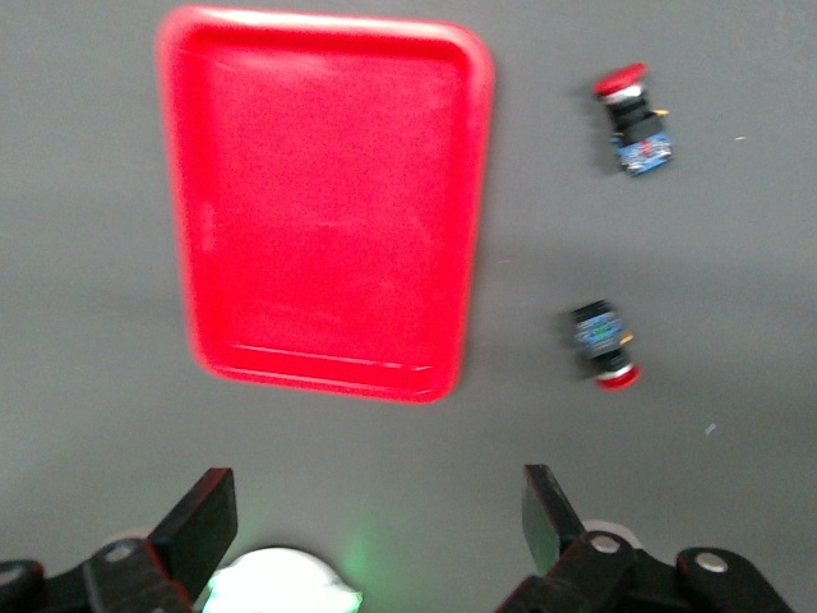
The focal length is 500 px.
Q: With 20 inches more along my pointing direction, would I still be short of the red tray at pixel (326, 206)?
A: Nope.
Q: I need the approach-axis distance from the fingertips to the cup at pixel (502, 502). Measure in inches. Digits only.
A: No cup in this image.
